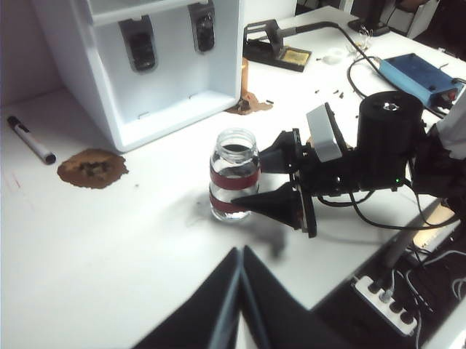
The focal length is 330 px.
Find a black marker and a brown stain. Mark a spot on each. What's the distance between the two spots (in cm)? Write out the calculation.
Black marker: pixel (29, 137), depth ≈ 55.1 cm
Brown stain: pixel (90, 166), depth ≈ 52.4 cm
Offset across the image ≈ 12.4 cm
Depth offset = 55.1 - 52.4 = 2.7 cm
Distance = √(offset across the image² + depth offset²) = √(12.4² + 2.7²) = 12.7 cm
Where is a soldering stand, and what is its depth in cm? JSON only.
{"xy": [277, 51], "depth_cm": 76.0}
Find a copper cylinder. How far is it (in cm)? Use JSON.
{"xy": [245, 76], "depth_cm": 64.9}
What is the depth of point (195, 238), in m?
0.440
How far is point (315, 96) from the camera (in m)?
0.672
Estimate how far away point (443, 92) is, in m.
0.633
